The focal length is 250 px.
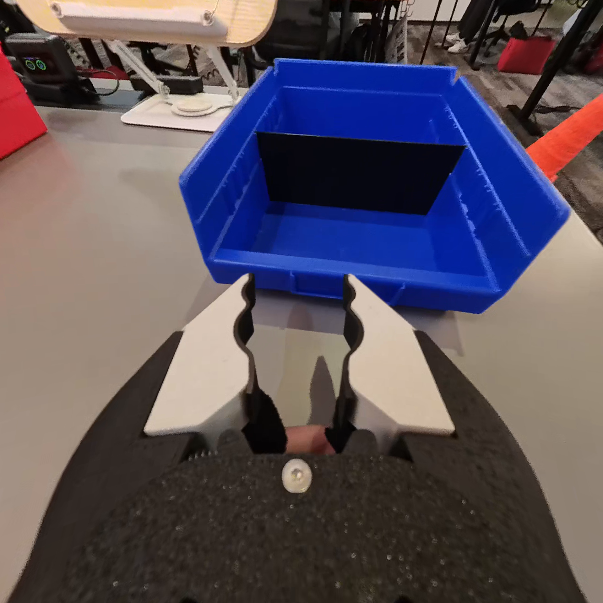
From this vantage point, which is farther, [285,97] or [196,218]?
[285,97]

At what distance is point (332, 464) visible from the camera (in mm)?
51

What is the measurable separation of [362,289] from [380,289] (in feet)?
0.212

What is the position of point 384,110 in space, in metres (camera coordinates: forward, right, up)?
(0.325, 0.106, 0.245)

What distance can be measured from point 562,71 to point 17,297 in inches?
200.25

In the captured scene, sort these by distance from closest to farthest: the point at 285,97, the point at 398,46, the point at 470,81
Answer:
the point at 285,97, the point at 398,46, the point at 470,81

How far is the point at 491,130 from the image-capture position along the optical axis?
199 millimetres

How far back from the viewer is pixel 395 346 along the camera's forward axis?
85mm

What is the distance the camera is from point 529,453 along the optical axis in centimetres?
15.5

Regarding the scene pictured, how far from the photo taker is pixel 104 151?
38.1 cm

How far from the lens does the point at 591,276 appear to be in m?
0.241

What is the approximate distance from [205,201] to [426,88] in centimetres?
31.5

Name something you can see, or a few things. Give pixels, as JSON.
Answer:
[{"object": "blue bin", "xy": [357, 270]}]

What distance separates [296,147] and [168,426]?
0.260 m

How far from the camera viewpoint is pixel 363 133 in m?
0.347

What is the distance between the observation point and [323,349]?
19.6cm

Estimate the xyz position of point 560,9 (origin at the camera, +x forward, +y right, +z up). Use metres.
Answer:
(3.413, 3.498, 3.934)

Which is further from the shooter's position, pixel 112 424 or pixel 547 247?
pixel 547 247
